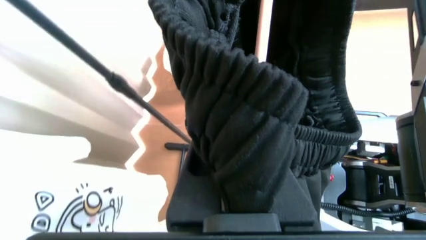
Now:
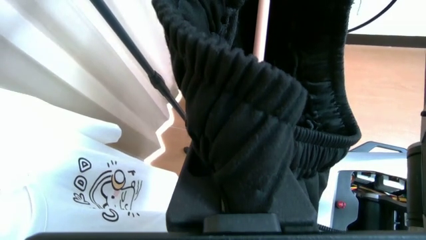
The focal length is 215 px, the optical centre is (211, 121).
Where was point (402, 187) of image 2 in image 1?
[382, 151]
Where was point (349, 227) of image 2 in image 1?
[339, 199]
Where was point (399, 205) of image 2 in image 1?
[382, 168]
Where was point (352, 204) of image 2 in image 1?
[340, 175]
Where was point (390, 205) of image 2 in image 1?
[373, 169]
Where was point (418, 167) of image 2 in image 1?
[411, 139]
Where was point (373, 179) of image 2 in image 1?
[355, 147]
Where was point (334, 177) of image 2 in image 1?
hidden
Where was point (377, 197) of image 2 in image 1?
[361, 164]
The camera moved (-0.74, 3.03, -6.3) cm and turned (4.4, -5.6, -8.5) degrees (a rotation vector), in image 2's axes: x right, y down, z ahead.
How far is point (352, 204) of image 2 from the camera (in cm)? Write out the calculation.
Match in image 1: (340, 175)
Lens distortion: small
Corrected for the turn = (340, 175) rotated by (-4.4, 5.6, 8.5) degrees = (363, 219)
Disparity in y = 219 - 204 = 15 px
Pixels from centre = 219 - 121 = 98 px
Depth = (focal length · move down - pixels from centre · move ahead) / disparity = (215 · 3.03 - 98 · (-6.3)) / 15 = (651.45 - (-617.4)) / 15 = 1268.85 / 15 = 84.6 cm
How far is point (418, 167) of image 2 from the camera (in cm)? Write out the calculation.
Match in image 1: (411, 139)
Lens distortion: small
Corrected for the turn = (411, 139) rotated by (-4.4, 5.6, 8.5) degrees = (451, 193)
Disparity in x = 451 - 418 = 33 px
Pixels from centre = 451 - 211 = 240 px
Depth = (focal length · move right - pixels from centre · move ahead) / disparity = (215 · (-0.74) - 240 · (-6.3)) / 33 = (-159.1 - (-1512)) / 33 = 1352.9 / 33 = 41.0 cm
